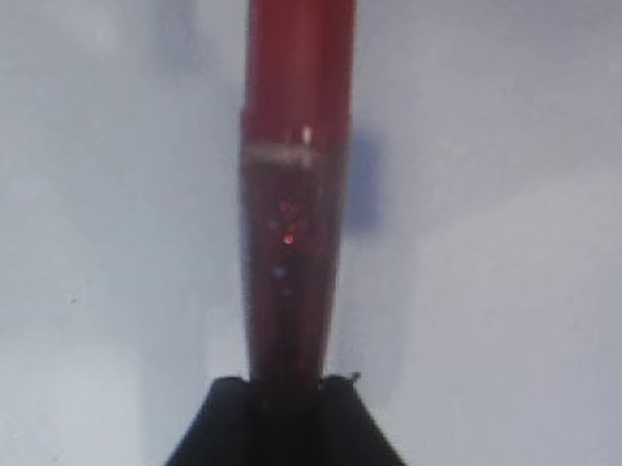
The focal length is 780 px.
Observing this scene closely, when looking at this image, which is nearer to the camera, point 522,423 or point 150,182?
point 150,182

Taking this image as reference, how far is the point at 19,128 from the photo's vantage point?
0.155 m

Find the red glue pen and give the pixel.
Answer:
(296, 177)

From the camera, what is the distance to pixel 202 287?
0.549 ft

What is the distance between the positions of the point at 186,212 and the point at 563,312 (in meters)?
0.086

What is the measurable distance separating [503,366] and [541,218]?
0.114ft

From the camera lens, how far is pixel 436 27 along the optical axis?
0.517ft

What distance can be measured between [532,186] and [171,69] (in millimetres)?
79

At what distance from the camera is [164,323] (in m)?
0.169

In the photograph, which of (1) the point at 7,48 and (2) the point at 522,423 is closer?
(1) the point at 7,48

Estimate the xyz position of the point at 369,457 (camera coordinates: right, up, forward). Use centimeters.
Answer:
(0.7, -2.7, 9.4)

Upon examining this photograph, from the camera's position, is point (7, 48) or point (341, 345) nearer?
point (7, 48)

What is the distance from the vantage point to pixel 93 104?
0.155 metres

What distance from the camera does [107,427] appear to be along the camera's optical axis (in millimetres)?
174

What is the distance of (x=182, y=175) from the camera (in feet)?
0.527

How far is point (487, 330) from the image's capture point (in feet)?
0.579

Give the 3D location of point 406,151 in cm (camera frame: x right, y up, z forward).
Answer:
(2.0, 1.7, 16.4)
